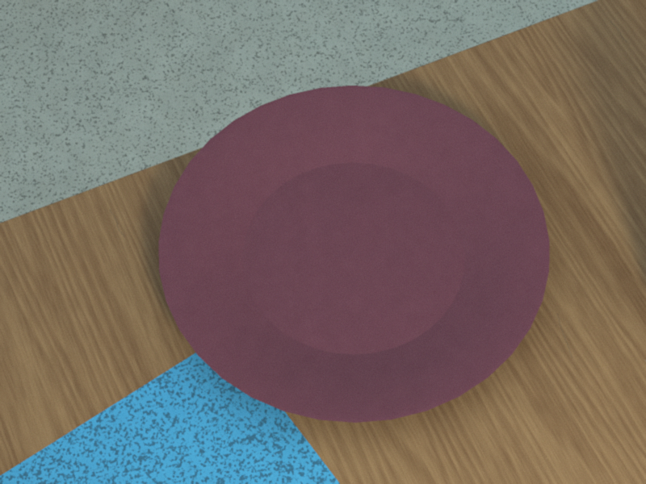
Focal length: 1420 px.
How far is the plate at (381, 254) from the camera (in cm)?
93.8
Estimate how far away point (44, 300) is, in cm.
94.3
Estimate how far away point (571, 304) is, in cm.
93.6
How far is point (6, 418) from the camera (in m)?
0.899
